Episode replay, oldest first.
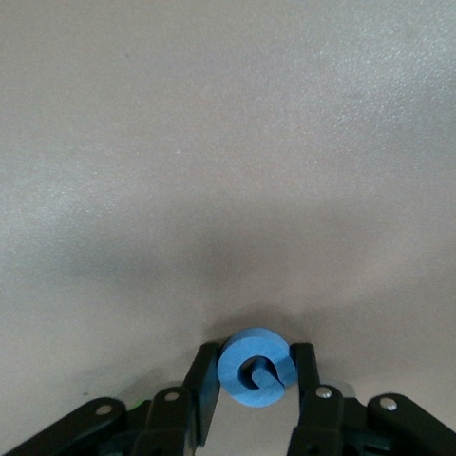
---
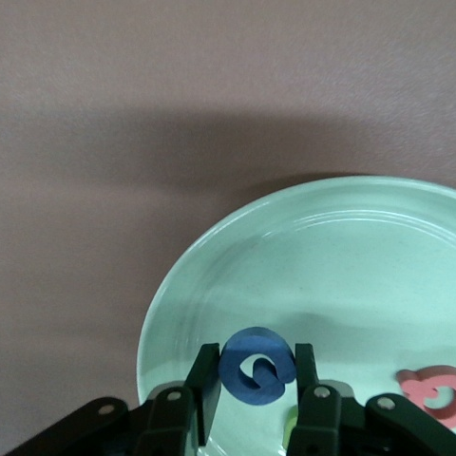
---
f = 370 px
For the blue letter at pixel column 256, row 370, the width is three centimetres.
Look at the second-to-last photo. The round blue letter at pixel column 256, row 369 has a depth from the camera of fifteen centimetres.
